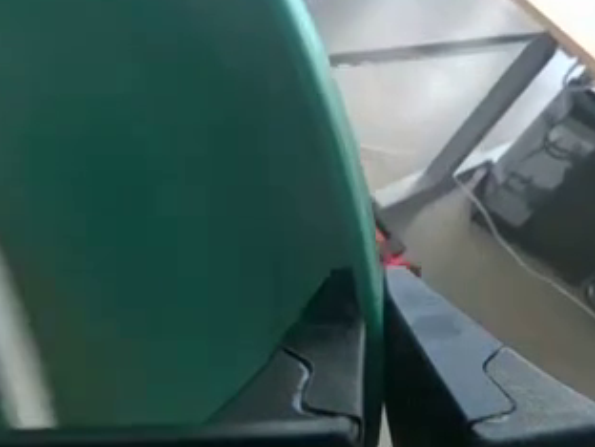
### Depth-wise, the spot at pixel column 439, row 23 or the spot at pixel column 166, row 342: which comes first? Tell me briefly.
Looks like the spot at pixel column 166, row 342.

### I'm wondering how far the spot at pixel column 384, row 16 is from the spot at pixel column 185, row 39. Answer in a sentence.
That's roughly 3.001 m.

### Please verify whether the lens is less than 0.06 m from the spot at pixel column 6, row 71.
no

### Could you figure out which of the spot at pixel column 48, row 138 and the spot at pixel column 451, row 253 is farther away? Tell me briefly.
the spot at pixel column 451, row 253

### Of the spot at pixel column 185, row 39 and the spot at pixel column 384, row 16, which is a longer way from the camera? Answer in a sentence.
The farther one is the spot at pixel column 384, row 16.

